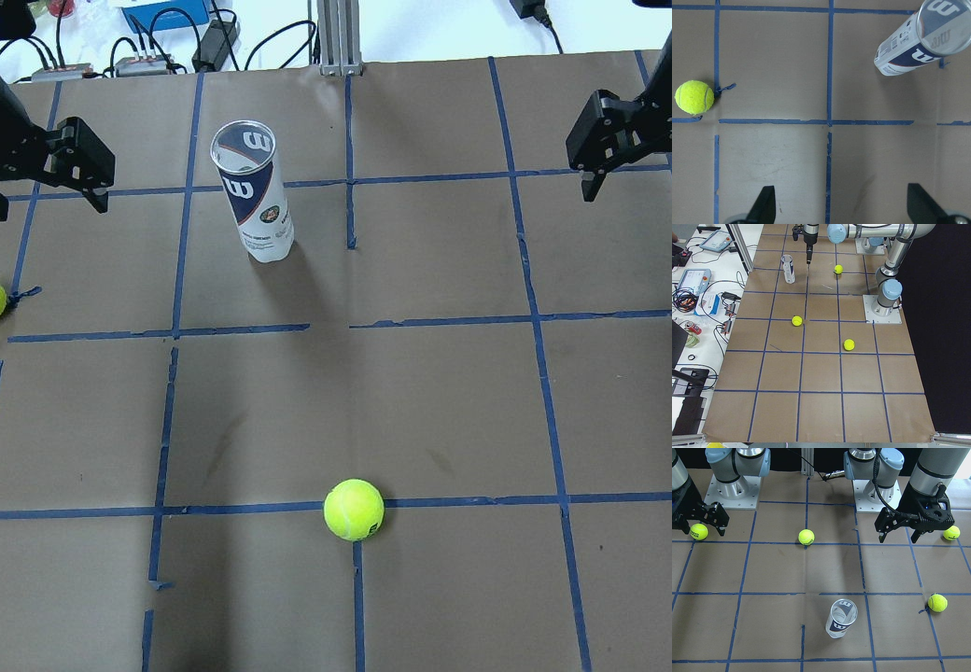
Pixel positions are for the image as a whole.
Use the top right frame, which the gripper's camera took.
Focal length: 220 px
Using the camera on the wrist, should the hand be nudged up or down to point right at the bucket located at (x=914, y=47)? Up
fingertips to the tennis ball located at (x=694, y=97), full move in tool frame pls Left 25.2 cm / up 6.0 cm / forward 24.9 cm
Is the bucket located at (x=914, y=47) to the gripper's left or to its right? Right
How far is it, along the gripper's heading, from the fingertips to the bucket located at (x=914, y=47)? 14.9 cm
